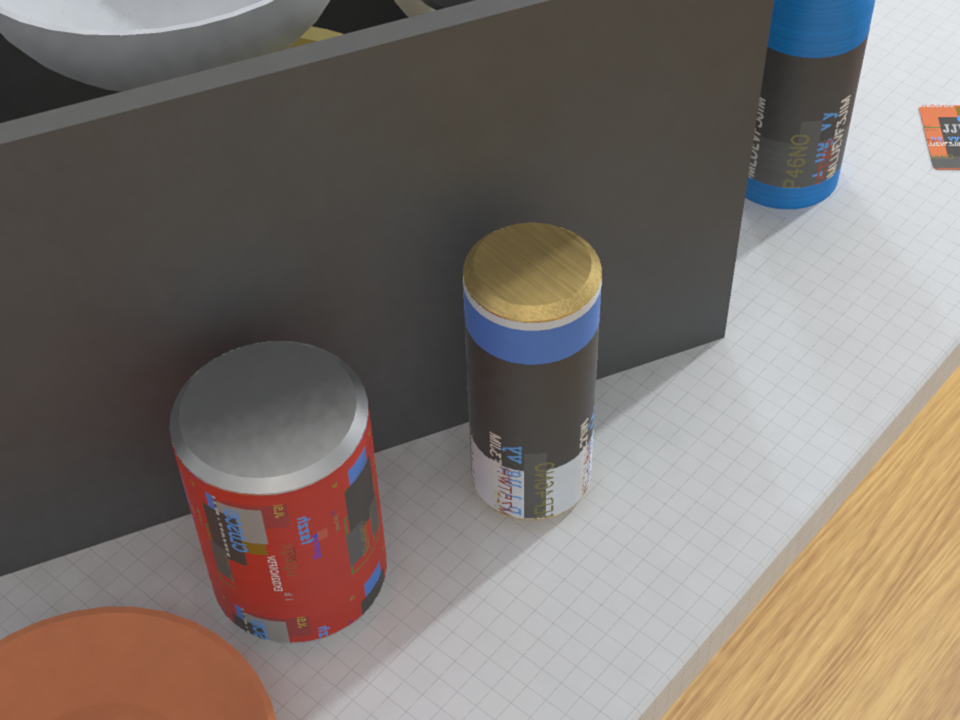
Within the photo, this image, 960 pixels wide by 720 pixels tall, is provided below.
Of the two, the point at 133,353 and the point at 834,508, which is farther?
the point at 834,508

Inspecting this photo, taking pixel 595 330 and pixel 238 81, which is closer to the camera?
pixel 238 81

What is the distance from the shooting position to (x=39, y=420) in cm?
58.8

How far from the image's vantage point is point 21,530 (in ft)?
2.062

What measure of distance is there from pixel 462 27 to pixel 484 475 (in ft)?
0.658

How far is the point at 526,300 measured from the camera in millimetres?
560

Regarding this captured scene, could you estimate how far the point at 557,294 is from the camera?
1.842ft

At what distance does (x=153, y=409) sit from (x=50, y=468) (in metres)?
0.048

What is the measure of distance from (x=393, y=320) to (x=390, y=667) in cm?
14.2

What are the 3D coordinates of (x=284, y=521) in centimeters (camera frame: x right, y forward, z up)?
(-7.2, 55.1, -5.9)

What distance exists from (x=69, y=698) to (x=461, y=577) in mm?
166

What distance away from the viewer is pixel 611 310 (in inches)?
26.69

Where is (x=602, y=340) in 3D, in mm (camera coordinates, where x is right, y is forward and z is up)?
(56, 691, 9)

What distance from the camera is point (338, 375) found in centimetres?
56.9

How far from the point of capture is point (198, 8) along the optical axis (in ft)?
2.131

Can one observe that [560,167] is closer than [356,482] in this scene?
No

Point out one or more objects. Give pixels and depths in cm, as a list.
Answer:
- can (531, 367): 57.8 cm

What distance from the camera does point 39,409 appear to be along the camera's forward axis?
1.915 ft
